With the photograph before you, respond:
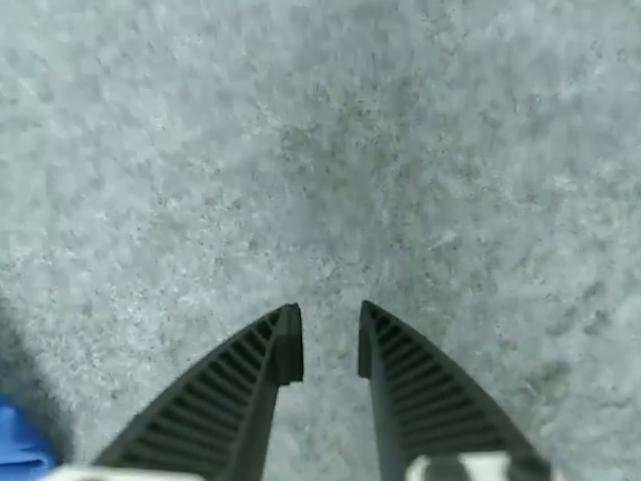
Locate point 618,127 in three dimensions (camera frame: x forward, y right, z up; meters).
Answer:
(0.181, 0.108, 0.041)

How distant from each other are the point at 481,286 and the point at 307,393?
0.249ft

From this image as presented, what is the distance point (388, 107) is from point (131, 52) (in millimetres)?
101

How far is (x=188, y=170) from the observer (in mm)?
193

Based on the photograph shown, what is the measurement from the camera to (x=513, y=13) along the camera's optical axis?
0.606 ft

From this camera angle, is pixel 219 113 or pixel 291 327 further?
pixel 219 113

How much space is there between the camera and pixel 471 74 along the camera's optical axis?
0.18 m

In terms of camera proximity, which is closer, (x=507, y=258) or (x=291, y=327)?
(x=291, y=327)

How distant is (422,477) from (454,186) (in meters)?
0.13

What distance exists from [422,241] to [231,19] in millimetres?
112

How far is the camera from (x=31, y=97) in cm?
19.8

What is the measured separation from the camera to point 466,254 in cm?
18.4

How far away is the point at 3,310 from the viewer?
0.20 meters

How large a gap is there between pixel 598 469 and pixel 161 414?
16.3cm

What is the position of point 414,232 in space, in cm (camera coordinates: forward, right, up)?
(18.5, 3.5, 0.3)

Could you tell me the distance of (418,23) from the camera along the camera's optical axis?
0.614 feet

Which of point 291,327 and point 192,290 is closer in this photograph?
point 291,327

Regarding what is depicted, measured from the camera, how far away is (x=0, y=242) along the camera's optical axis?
7.79 inches

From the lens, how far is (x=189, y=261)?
192mm

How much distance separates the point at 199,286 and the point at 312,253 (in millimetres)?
45

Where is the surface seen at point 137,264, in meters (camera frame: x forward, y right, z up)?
(0.193, -0.070, -0.009)
